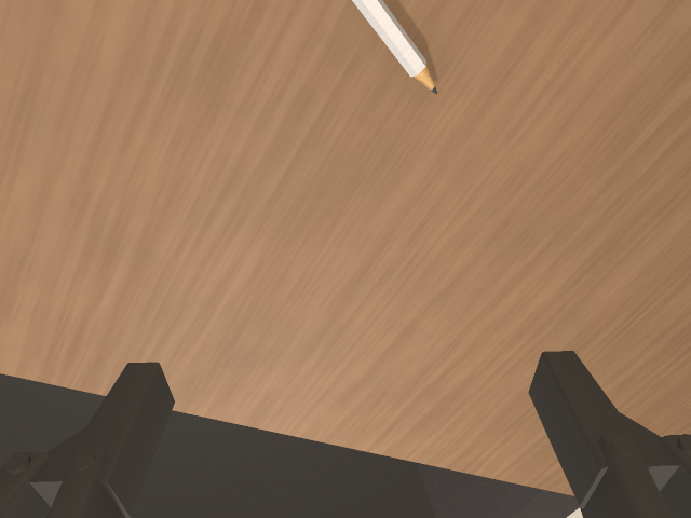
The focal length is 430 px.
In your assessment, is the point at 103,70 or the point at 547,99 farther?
the point at 547,99

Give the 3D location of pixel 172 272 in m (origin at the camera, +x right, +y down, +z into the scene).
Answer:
(-0.090, 0.007, 0.223)

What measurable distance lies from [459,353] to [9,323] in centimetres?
26.9

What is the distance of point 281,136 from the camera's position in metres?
0.197

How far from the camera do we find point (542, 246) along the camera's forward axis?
26.5cm

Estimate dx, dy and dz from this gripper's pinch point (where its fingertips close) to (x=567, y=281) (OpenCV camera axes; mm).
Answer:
(146, -21, 159)

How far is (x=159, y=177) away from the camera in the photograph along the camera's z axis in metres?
0.196

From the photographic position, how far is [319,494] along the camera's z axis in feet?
4.851

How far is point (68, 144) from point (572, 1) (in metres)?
0.228

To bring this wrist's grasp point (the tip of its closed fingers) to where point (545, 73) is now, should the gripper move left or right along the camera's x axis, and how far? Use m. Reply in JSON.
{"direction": "right", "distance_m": 0.095}

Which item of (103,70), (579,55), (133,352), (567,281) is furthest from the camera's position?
(567,281)

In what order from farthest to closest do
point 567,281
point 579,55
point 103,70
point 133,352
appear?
point 567,281 → point 133,352 → point 579,55 → point 103,70

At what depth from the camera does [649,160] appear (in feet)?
0.809

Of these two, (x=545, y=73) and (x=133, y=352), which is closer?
(x=545, y=73)

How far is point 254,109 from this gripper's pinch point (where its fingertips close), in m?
0.125

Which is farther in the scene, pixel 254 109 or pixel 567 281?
pixel 567 281

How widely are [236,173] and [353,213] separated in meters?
0.063

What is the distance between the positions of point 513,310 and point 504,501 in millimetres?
1147

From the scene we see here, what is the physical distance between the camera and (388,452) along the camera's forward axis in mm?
352

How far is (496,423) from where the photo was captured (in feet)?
1.186

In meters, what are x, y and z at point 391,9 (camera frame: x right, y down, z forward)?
(0.019, -0.104, 0.178)

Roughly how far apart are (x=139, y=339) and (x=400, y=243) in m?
0.156

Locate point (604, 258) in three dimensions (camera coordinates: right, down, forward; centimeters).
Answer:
(17.0, 0.0, 28.2)

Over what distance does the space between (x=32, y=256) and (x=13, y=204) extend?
2.7 cm

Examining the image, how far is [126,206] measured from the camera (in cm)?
20.0

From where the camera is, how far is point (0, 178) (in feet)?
0.600
